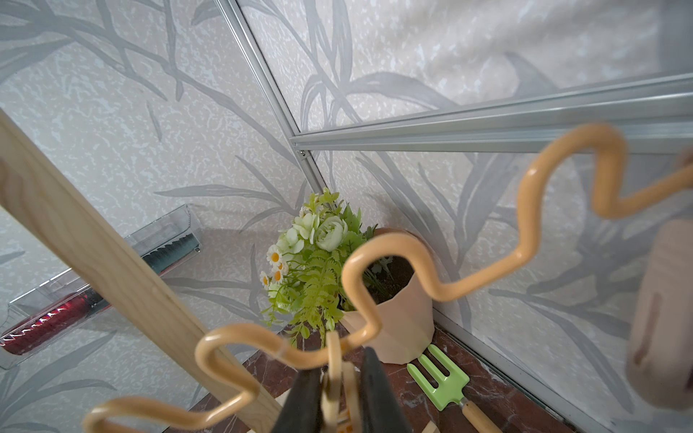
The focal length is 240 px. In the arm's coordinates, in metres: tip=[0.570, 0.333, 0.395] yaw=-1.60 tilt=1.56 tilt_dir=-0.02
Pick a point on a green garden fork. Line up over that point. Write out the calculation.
Green garden fork: at (446, 394)
Spot straight below the gripper: (340, 356)
Offset right in the picture ≈ 0.018 m
Offset up in the picture ≈ 0.168 m, after correcting for the viewing angle (in raw pixels, the point is below the landing spot)
Picture right, in the arm's axes = (cos(yaw), sin(yaw)) = (cos(-1.60), sin(-1.60)) = (-0.029, -1.000)
Picture up, in the arm's axes = (-sin(yaw), cos(yaw)) = (1.000, -0.029)
Move = offset right × picture right + offset up × picture up = 0.018 × (-0.029, -1.000) + 0.168 × (1.000, -0.029) = (0.167, -0.023) m
New position = tip + move = (0.570, 0.333) + (0.167, -0.023) = (0.737, 0.310) m
Length of the move = √(0.167² + (-0.023)²) = 0.169 m
Already lined up (within 0.02 m)? 0.169 ≥ 0.02, so no
